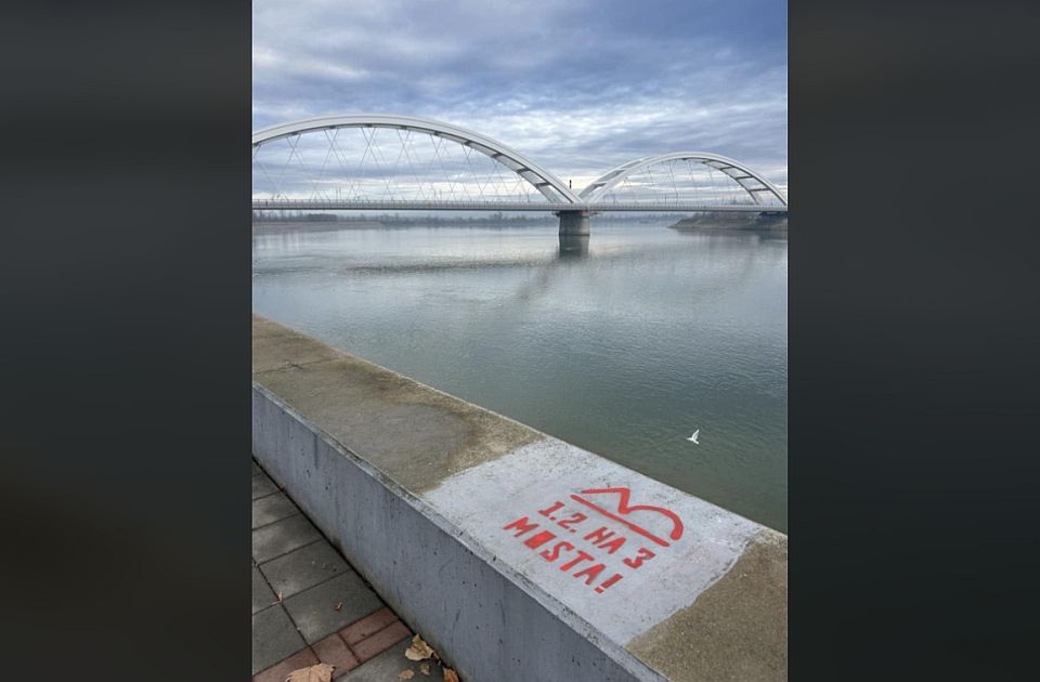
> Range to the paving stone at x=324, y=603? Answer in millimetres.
3070
